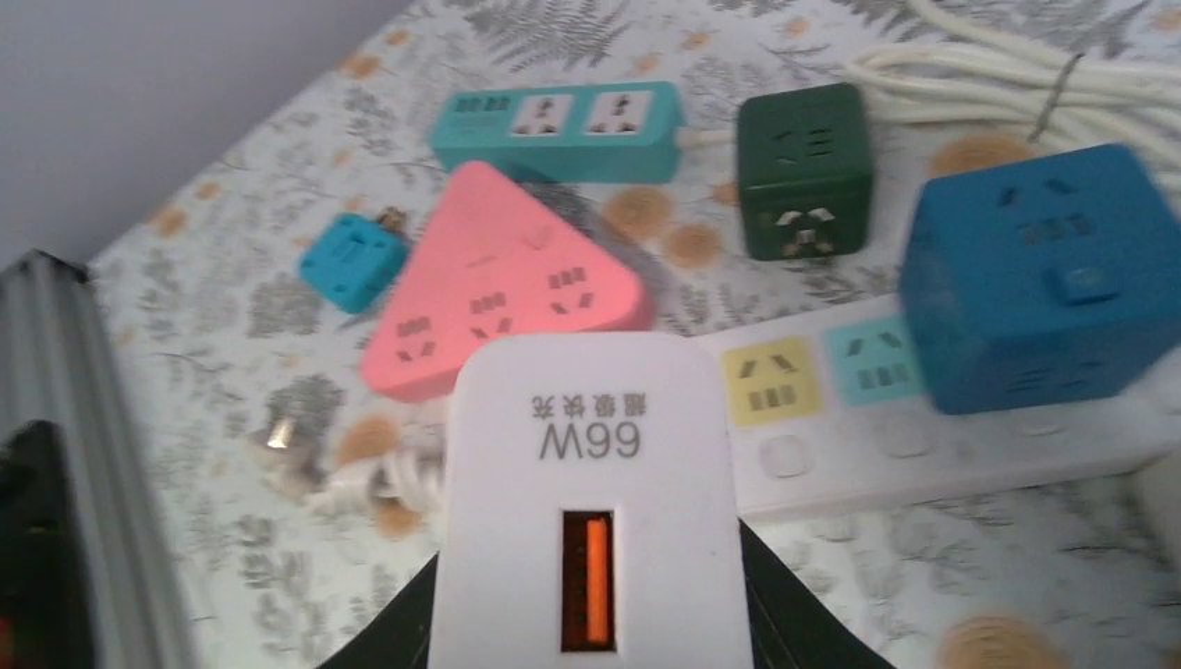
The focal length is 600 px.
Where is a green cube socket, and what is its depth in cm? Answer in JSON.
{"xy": [805, 156], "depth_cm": 25.0}
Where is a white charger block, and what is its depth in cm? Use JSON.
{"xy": [588, 411], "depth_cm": 6.1}
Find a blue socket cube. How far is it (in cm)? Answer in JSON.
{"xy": [1039, 282], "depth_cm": 16.3}
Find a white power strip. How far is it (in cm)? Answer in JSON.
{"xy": [847, 446], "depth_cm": 21.7}
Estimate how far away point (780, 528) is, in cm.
23.9
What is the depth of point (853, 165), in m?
0.241
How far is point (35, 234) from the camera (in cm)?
51.3
